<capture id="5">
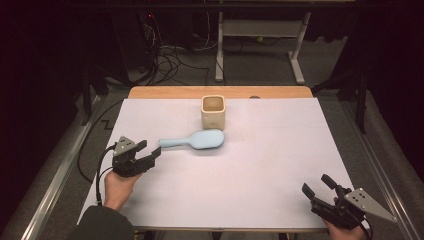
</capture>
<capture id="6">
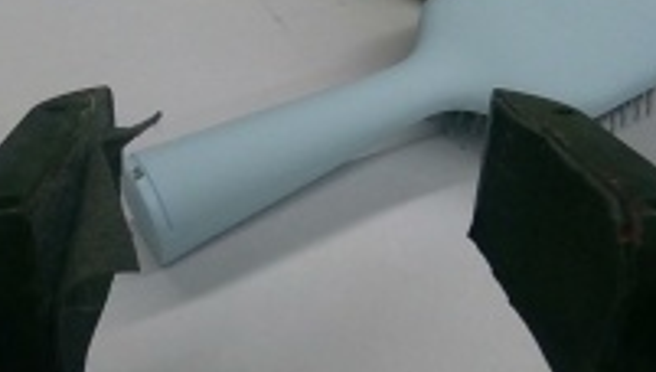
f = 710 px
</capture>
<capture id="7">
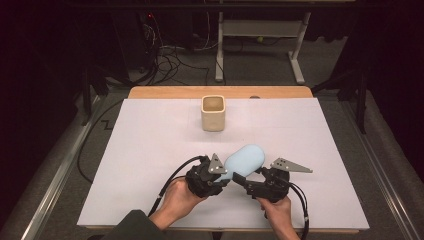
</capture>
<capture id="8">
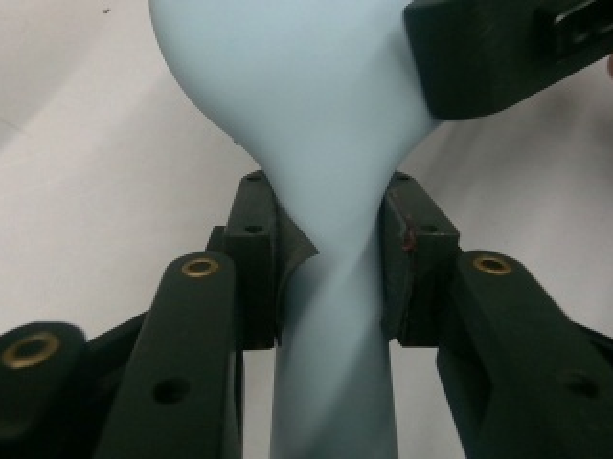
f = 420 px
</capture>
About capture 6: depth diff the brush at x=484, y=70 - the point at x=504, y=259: 114 millimetres
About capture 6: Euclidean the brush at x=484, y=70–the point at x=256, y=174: 80 millimetres
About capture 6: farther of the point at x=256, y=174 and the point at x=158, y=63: the point at x=158, y=63
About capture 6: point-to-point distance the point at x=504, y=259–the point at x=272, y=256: 106 millimetres
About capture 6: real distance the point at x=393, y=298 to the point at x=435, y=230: 30 millimetres
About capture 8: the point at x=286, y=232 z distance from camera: 98 millimetres
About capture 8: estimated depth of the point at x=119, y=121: 204 millimetres
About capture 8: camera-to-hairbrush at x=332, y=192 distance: 93 millimetres
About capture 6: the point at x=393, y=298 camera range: 202 millimetres
